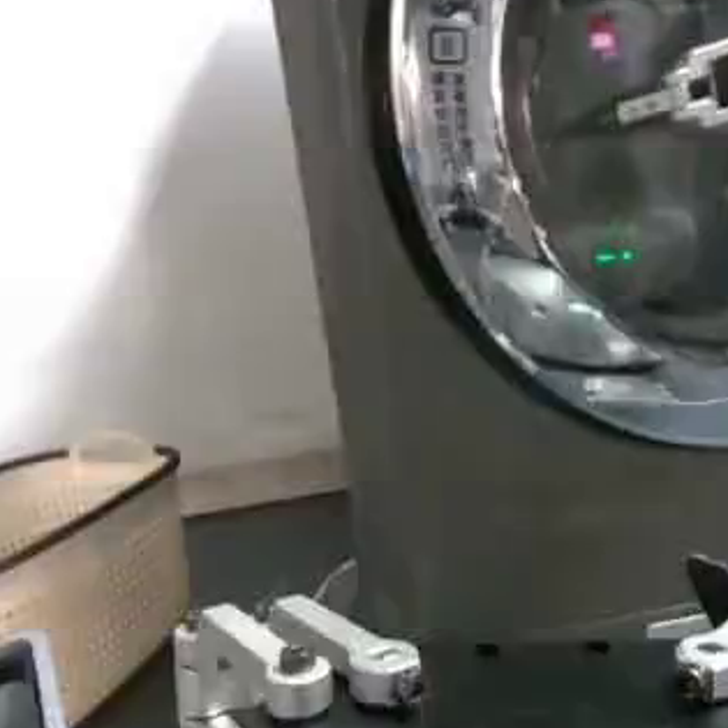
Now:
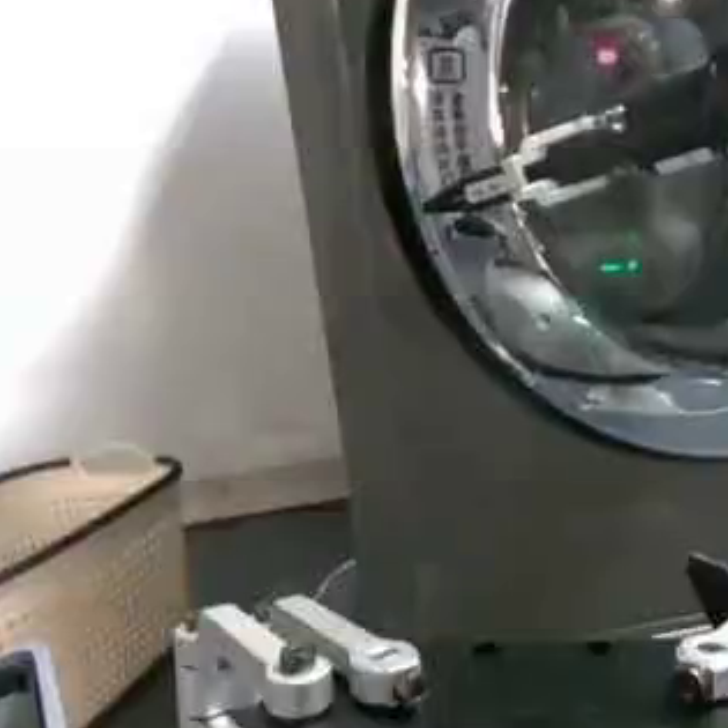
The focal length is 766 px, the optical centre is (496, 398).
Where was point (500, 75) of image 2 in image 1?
[501, 56]
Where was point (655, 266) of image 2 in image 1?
[650, 256]
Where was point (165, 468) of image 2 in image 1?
[163, 458]
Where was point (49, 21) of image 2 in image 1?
[45, 11]
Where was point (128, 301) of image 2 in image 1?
[126, 293]
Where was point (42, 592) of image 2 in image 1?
[40, 583]
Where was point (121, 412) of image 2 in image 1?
[119, 405]
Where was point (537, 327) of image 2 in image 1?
[534, 317]
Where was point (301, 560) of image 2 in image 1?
[299, 554]
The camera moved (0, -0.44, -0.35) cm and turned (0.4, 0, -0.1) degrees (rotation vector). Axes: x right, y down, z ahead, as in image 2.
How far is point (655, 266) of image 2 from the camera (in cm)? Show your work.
In image 1: (650, 256)
Lens distortion: small
Corrected for the turn = (650, 256) rotated by (-0.4, 0, 0.1) degrees = (650, 262)
Disparity in x = 650 − 655 = -5 px, too small to triangulate
Estimated depth ≈ 58.3 cm
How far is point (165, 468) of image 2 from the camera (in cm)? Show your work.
In image 1: (163, 458)
Lens distortion: small
Corrected for the turn = (163, 458) rotated by (-0.4, 0, 0.1) degrees = (163, 463)
Disparity in y = 463 − 468 = -5 px, too small to triangulate
Estimated depth ≈ 99.0 cm
